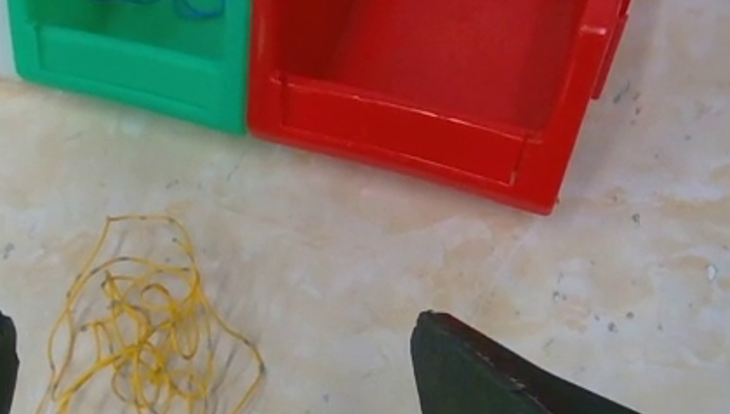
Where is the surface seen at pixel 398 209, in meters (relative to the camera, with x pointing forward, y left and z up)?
(0.312, -0.012, -0.001)

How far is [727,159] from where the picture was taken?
30.3 cm

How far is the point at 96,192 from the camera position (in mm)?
335

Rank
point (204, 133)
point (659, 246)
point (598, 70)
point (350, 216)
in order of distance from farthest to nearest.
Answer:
point (204, 133)
point (350, 216)
point (659, 246)
point (598, 70)

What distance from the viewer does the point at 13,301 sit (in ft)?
1.04

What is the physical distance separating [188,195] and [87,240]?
5.1 centimetres

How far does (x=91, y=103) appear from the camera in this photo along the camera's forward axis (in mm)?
355

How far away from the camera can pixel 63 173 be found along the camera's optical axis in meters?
0.34

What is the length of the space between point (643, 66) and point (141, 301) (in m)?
0.23

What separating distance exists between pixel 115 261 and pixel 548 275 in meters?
0.18

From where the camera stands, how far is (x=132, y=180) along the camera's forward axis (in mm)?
335

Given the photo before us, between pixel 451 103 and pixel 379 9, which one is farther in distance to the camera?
pixel 379 9

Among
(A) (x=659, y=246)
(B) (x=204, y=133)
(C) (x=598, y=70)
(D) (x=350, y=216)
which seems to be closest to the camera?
(C) (x=598, y=70)

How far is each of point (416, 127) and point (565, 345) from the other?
94 millimetres

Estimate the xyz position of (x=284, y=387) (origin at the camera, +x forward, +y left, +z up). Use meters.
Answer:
(0.288, 0.032, -0.069)

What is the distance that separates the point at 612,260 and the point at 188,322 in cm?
16.5

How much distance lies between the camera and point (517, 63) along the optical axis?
32.9 centimetres

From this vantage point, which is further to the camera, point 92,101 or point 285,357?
point 92,101

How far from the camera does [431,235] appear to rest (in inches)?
12.01

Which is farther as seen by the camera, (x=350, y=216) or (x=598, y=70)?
(x=350, y=216)

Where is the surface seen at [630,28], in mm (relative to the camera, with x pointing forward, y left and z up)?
(330, -106, 73)

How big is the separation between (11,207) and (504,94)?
23.0 cm

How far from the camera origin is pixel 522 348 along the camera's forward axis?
0.28 meters
